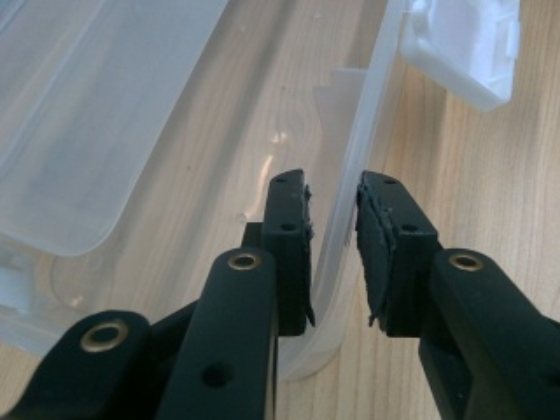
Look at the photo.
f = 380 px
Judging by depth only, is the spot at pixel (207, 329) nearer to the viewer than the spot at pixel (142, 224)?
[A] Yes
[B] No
A
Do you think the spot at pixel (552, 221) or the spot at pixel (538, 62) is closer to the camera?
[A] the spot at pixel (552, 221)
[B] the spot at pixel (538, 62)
A
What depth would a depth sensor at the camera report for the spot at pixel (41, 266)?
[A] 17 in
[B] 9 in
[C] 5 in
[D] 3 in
B
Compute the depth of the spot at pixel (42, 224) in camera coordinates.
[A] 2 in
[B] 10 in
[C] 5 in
B
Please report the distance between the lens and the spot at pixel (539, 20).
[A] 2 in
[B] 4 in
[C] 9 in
C
